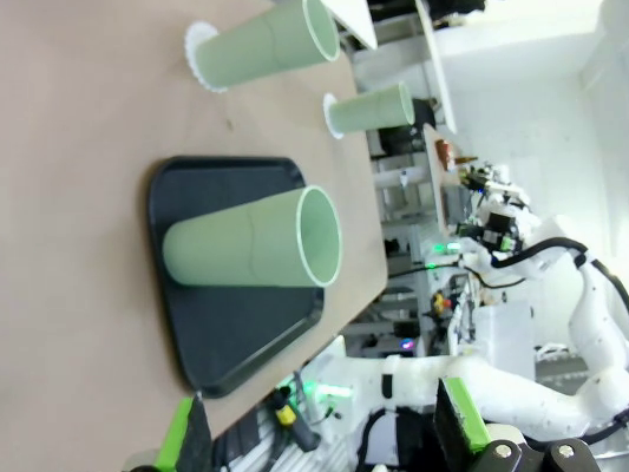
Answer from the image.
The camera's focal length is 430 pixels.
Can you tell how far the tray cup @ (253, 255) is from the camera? About 34.9 cm
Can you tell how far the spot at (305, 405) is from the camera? About 88.0 cm
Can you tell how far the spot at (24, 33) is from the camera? About 27.2 cm
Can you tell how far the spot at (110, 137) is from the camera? About 35.9 cm
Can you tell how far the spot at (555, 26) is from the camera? About 319.8 cm
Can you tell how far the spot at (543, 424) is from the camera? About 74.3 cm
